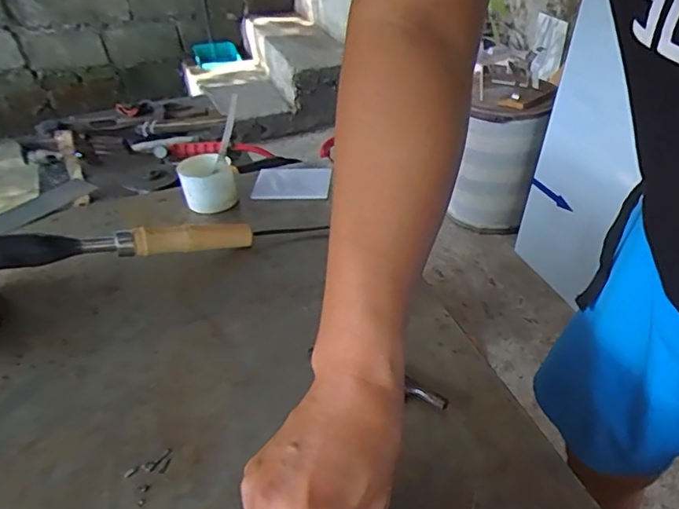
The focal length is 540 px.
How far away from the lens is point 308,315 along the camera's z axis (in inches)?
21.56

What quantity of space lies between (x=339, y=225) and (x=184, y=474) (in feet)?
0.75

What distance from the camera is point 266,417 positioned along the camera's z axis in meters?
0.45

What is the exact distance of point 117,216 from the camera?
2.365 feet

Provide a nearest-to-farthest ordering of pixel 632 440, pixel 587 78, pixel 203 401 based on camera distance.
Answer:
pixel 203 401, pixel 632 440, pixel 587 78

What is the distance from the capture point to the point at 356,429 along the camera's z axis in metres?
0.29

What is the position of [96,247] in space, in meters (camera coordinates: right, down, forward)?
(-0.238, -0.005, 0.587)

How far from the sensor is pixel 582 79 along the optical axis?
146.5cm

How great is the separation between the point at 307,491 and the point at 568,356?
18.57 inches

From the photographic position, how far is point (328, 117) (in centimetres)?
291.2

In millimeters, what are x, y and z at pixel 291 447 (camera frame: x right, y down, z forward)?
(-25, 105, 296)

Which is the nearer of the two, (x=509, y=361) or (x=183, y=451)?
(x=183, y=451)

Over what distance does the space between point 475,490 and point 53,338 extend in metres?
0.41

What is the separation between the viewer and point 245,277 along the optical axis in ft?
2.01

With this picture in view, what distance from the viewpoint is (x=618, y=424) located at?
0.55m

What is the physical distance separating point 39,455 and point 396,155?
0.36 meters

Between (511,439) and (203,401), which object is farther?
(203,401)

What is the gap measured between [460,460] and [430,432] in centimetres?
4.1

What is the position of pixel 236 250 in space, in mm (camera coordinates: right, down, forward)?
(-114, -3, 646)

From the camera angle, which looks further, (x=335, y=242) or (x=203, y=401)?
(x=203, y=401)

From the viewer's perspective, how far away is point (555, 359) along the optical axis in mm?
673

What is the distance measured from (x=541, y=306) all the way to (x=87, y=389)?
1436 millimetres

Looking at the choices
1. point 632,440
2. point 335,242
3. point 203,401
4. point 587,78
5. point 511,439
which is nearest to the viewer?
point 335,242
